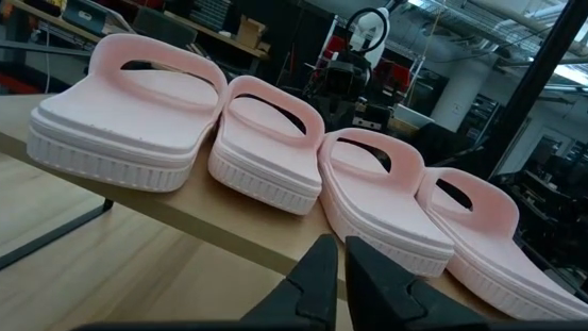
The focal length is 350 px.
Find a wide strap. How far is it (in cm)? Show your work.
Position in the image: (492, 216)
Edge pixels: (422, 182), (518, 218)
Span in pixels = sqrt((518 - 422)^2 + (218 - 182)^2) = 103 px
Real span ≈ 9.6 cm
Depth = focal length * real span / span in pixels = 350 * 9.6 / 103 = 32.6 cm
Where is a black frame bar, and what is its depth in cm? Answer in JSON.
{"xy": [27, 249], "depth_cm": 28.6}
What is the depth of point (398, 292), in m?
0.07
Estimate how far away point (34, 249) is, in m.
0.29
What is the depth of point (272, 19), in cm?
515.3
